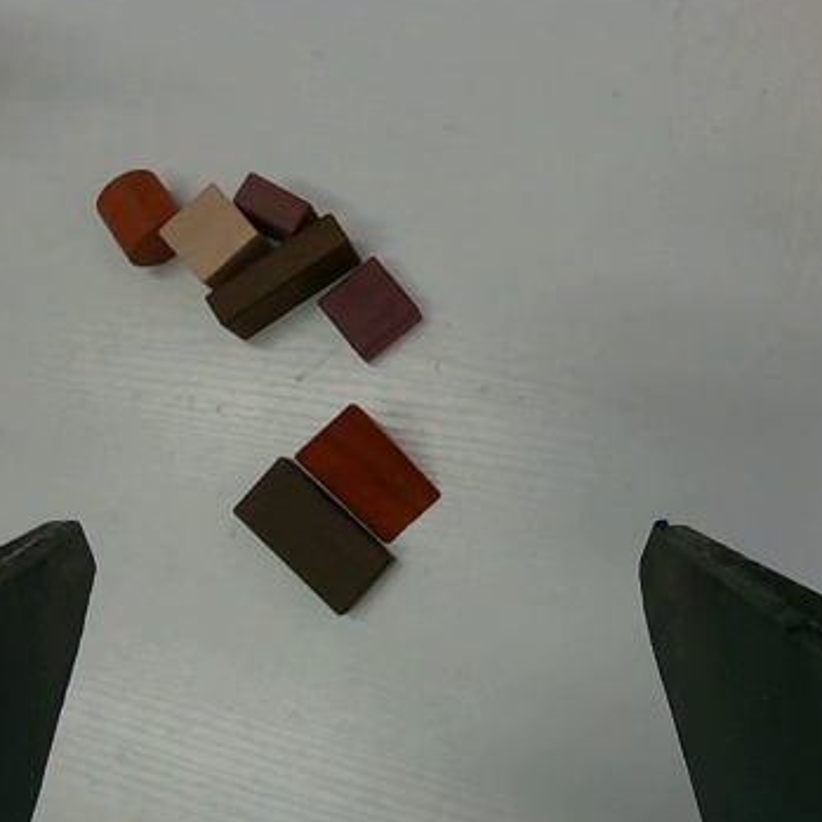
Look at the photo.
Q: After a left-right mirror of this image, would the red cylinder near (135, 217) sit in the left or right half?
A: right
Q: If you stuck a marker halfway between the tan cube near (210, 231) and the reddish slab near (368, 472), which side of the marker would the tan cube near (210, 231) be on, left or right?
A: left
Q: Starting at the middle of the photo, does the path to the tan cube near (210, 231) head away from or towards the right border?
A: away from
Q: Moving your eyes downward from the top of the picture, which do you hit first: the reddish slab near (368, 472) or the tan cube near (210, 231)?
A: the tan cube
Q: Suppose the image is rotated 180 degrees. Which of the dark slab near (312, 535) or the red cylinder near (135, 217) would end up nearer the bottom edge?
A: the red cylinder
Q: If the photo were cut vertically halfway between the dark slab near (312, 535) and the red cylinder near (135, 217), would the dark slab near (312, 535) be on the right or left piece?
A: right
